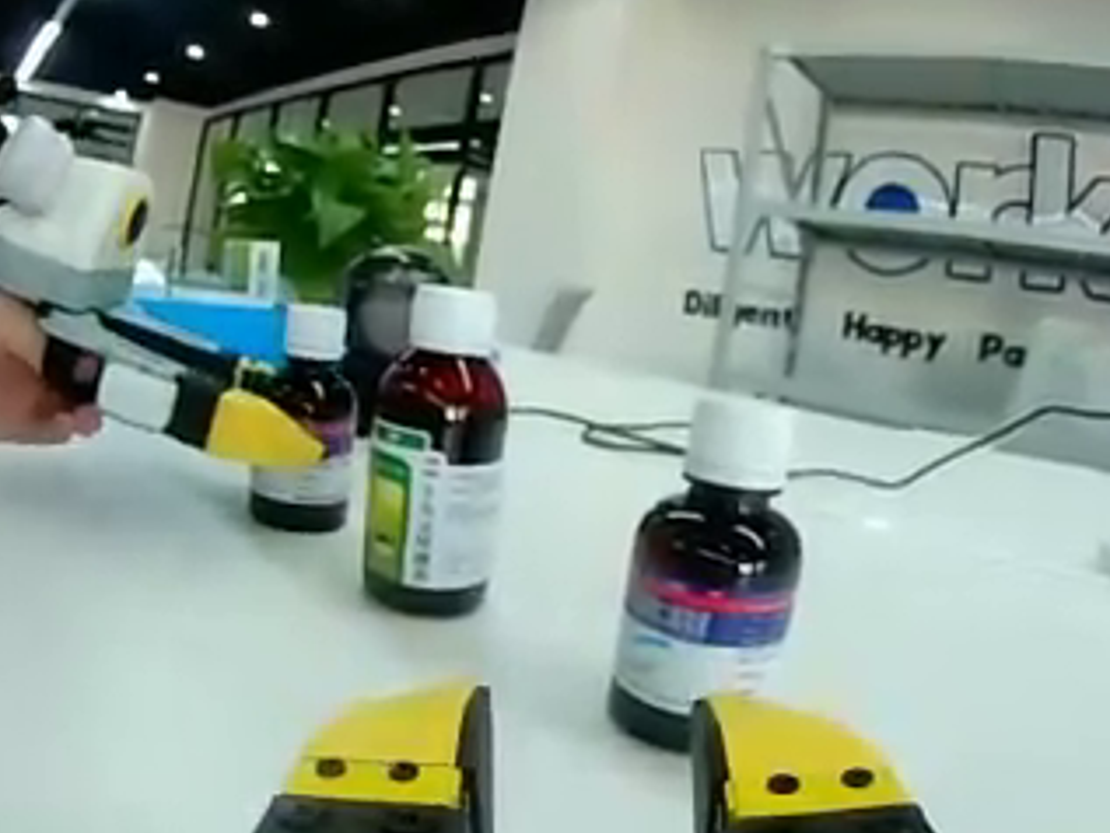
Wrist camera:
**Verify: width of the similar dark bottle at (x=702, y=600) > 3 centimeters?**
yes

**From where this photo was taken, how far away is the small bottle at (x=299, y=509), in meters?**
0.303 meters

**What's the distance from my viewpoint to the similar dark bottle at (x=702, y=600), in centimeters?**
18.3 centimeters

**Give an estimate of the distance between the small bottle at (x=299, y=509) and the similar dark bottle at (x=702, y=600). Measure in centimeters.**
20.3 centimeters

